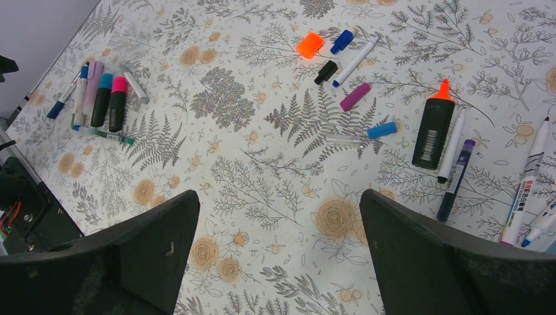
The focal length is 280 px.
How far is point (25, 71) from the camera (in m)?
0.695
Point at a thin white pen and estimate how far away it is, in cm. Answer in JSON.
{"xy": [444, 170], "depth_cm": 27.7}
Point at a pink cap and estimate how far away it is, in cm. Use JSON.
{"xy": [119, 84], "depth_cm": 51.0}
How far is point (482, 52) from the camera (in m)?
0.308
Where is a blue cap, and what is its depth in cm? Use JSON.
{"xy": [385, 129], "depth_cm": 31.3}
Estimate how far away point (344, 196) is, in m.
0.315
